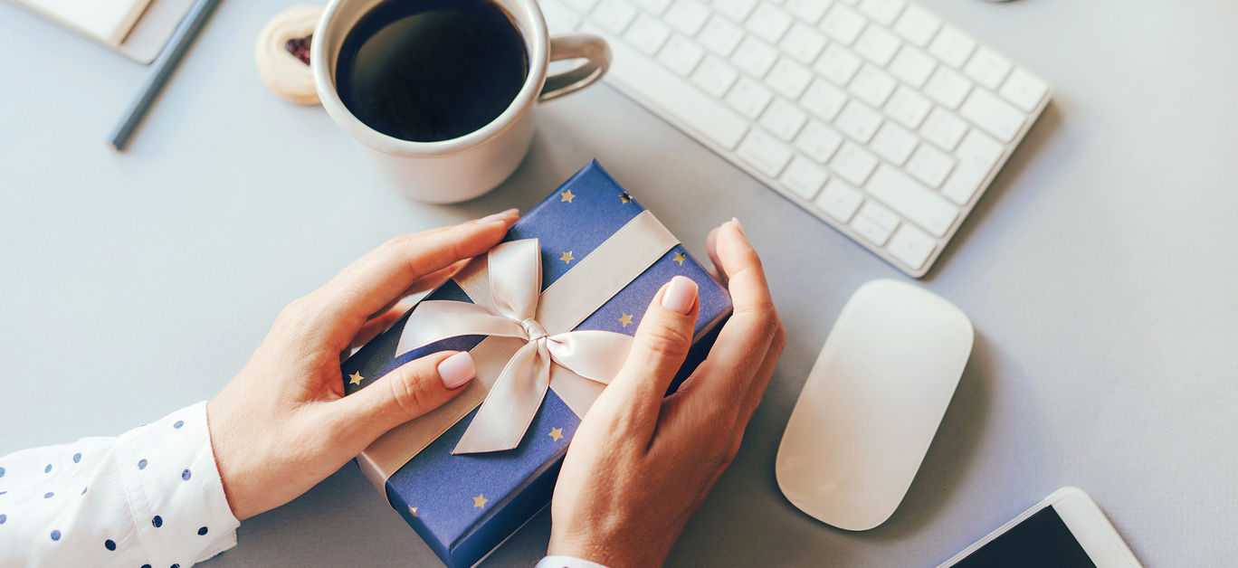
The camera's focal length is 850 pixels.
Width-wise, the cream ribbon bow comes in at 8.5 centimeters.
Width-wise, the computer mouse @ <871, 403> comes in at 6.1 centimeters.
Of the cream ribbon bow and the computer mouse @ <871, 403>, the camera is closer to the cream ribbon bow.
